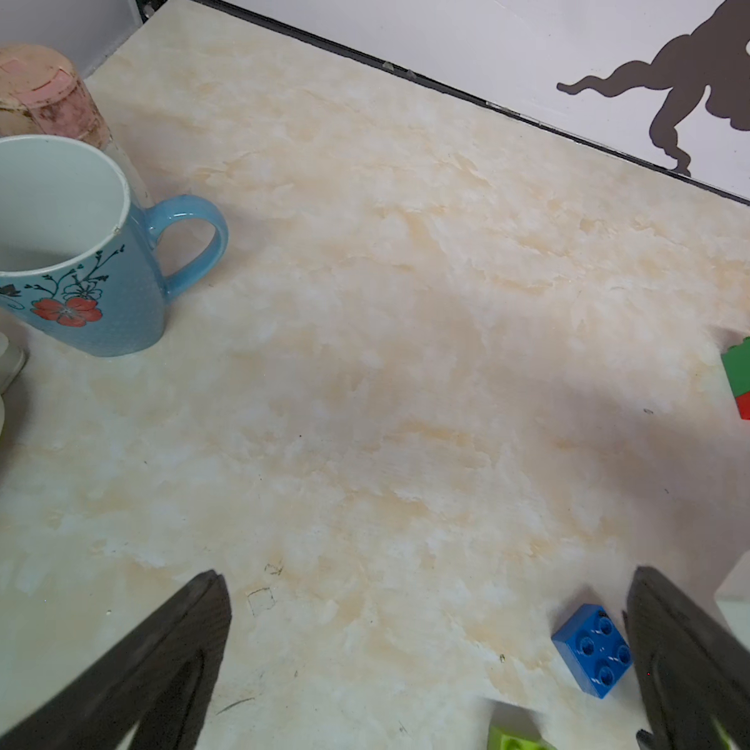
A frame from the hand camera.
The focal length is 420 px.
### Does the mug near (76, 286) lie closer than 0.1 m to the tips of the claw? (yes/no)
No

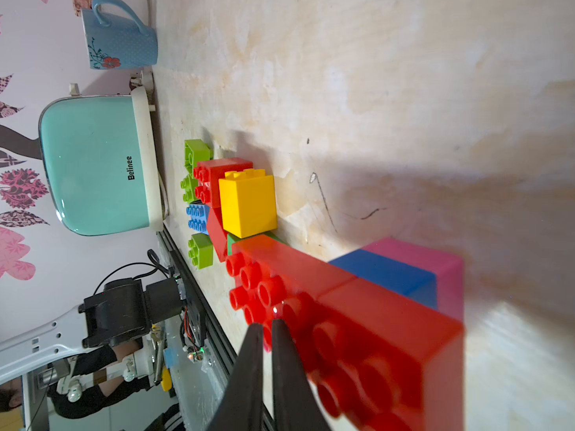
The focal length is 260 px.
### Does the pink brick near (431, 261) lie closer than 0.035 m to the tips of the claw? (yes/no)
No

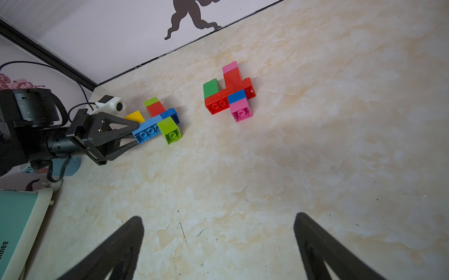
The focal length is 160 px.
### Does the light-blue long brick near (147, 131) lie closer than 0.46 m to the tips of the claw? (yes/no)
Yes

